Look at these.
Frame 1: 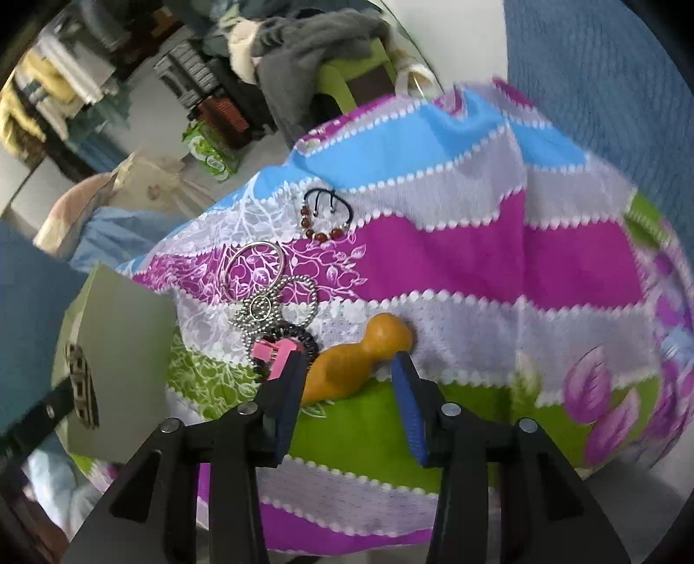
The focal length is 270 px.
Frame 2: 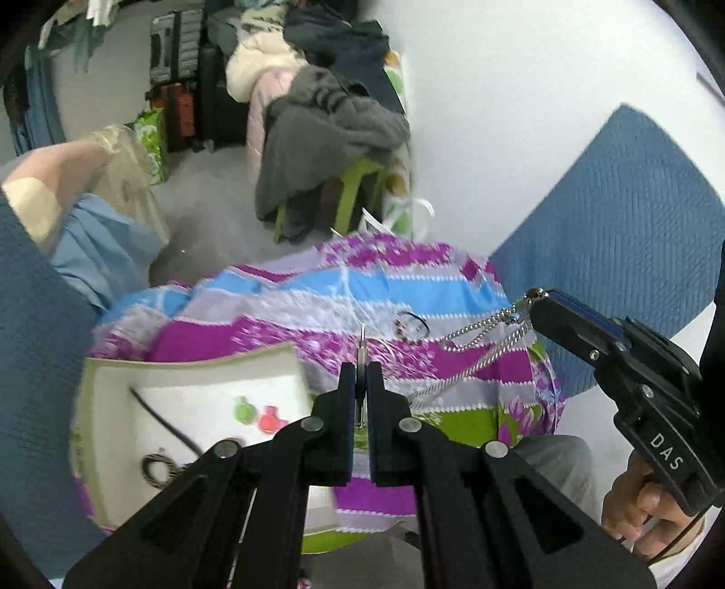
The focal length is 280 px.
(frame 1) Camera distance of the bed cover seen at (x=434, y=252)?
17 cm
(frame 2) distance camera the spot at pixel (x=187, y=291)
37 cm
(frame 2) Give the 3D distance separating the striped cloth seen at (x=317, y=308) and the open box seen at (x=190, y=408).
22 cm
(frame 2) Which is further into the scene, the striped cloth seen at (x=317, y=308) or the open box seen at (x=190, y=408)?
The striped cloth
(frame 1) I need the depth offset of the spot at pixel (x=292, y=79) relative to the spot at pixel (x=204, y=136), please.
-62 cm
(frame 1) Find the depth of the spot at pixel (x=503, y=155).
14 cm
